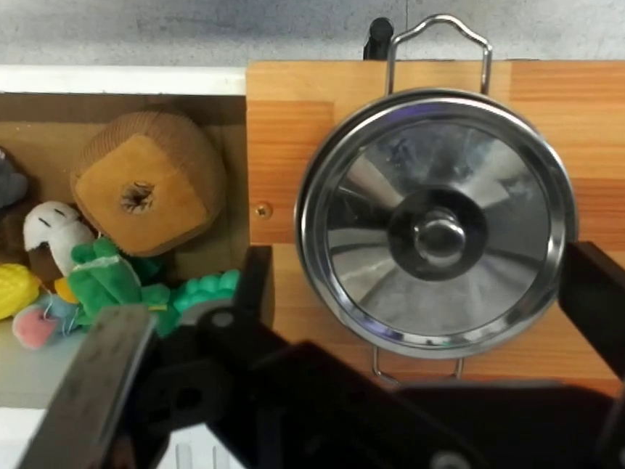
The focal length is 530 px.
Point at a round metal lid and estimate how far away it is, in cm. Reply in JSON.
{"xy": [451, 303], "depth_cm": 21.1}
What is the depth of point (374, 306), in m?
0.216
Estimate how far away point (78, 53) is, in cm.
80.4
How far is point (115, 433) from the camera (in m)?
0.081
